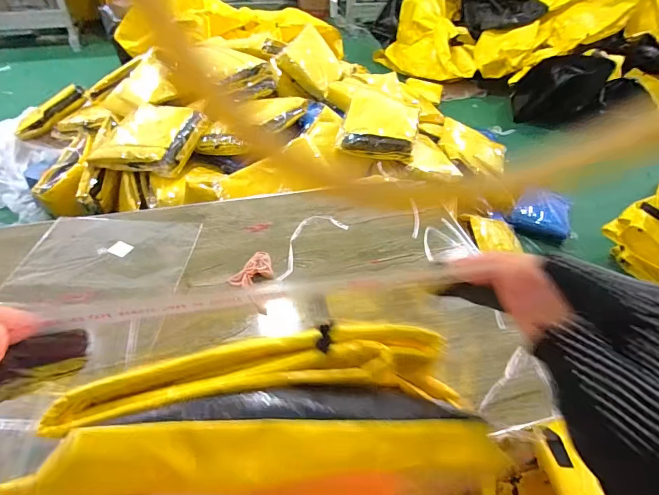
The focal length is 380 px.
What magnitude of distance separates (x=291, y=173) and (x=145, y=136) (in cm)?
53.4

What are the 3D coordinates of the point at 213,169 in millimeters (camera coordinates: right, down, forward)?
(-369, -247, 1218)

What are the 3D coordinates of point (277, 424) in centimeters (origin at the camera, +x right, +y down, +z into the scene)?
(-2.5, 8.5, 18.3)

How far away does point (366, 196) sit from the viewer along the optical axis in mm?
897

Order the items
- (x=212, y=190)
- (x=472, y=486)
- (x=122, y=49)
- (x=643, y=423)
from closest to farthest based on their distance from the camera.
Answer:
(x=643, y=423) → (x=472, y=486) → (x=212, y=190) → (x=122, y=49)

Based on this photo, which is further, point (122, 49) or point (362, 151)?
point (122, 49)

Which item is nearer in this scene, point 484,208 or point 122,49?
point 484,208

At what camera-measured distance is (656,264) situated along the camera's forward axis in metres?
1.28

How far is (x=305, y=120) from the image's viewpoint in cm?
133.8

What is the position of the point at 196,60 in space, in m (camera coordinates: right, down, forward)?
(-0.467, -0.659, 1.344)

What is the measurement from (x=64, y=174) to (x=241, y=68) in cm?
69.2

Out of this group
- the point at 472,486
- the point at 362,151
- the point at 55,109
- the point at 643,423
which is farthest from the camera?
the point at 55,109

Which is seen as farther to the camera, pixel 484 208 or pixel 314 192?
pixel 484 208

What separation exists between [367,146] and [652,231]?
0.99m

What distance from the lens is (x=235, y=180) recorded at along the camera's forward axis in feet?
3.46

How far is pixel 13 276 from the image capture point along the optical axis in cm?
69.2

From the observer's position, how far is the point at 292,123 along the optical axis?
4.153 feet

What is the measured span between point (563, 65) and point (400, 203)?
1962 mm

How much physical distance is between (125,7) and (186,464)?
8.739 ft

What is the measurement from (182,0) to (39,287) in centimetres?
219.9

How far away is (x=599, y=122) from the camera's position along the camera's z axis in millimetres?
2243

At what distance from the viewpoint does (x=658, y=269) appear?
1.28 m

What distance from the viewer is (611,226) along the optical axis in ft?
4.65
